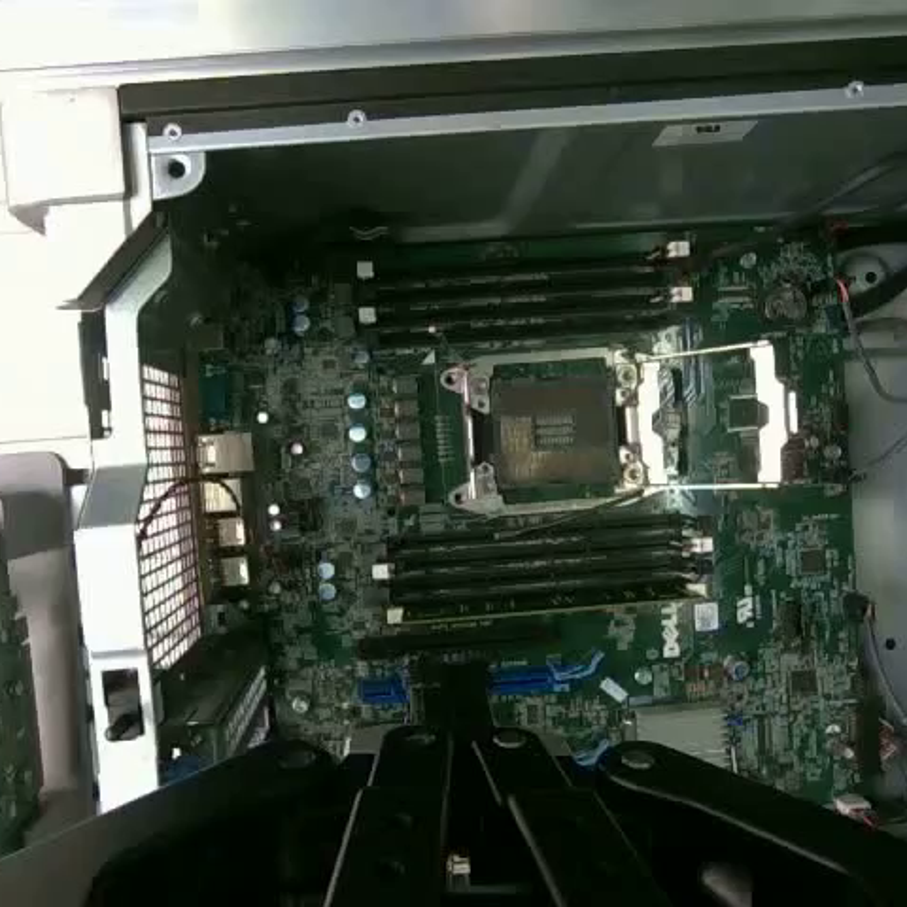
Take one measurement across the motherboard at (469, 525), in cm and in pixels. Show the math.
Physical span ≈ 28.8 cm
Edge pixels: (250, 533), (849, 513)
Apparent span = sqrt((849 - 250)^2 + (533 - 513)^2) = 599 px
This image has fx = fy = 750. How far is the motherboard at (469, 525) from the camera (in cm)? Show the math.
Depth = focal length * physical span / apparent span = 750 * 28.8 / 599 = 36.1 cm
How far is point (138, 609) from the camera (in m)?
0.202
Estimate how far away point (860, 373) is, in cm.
36.0
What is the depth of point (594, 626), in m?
0.356
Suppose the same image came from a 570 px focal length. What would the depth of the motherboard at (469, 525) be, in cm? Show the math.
Depth = focal length * physical span / apparent span = 570 * 28.8 / 599 = 27.4 cm
